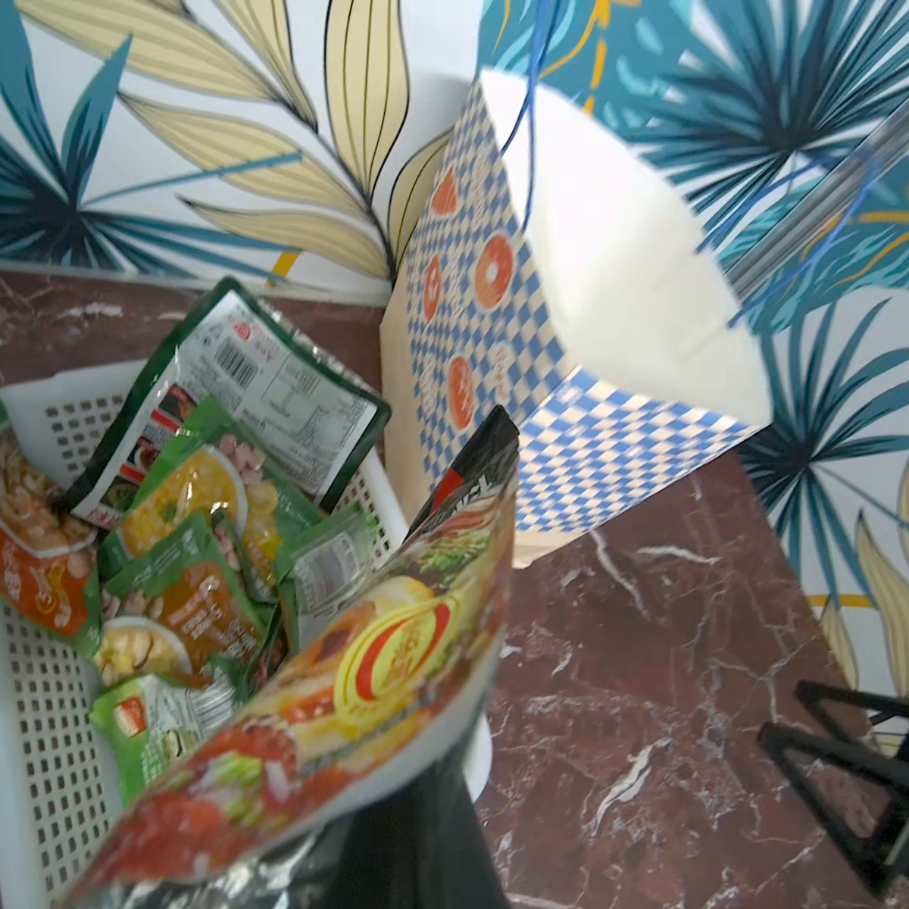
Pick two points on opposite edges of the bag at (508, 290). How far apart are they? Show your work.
True size ≈ 30.8 cm
Edges: (440, 167), (629, 506)
Apparent size = √((629 − 440)² + (506 − 167)²) = 388 px
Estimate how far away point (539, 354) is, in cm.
28.8
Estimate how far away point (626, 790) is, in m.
0.470
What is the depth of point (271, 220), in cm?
54.8
